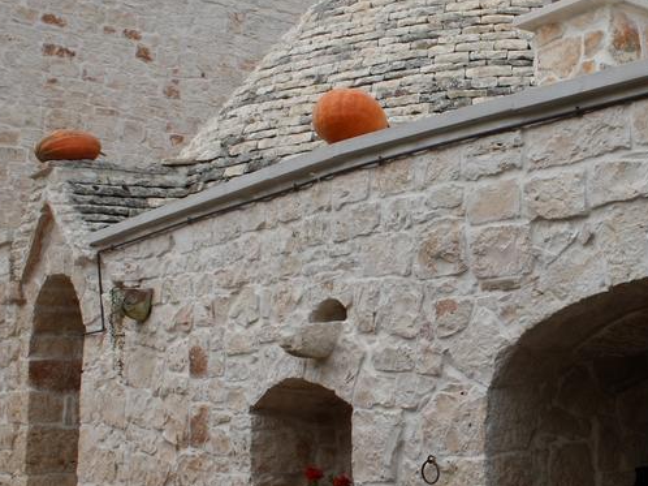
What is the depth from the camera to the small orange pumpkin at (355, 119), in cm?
537.9
